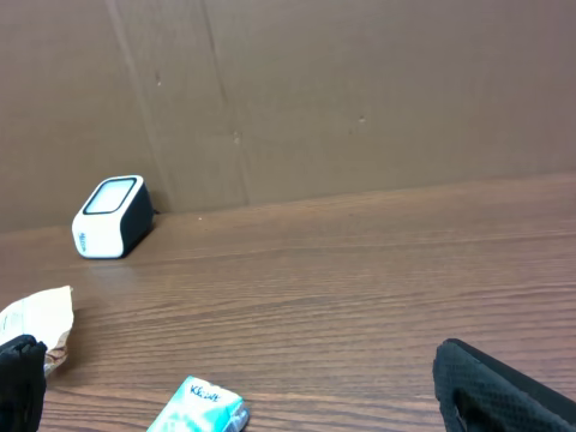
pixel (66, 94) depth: 24 in.
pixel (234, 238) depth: 22 in.
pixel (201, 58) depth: 22 in.
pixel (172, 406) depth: 11 in.
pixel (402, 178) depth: 24 in.
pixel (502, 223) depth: 19 in.
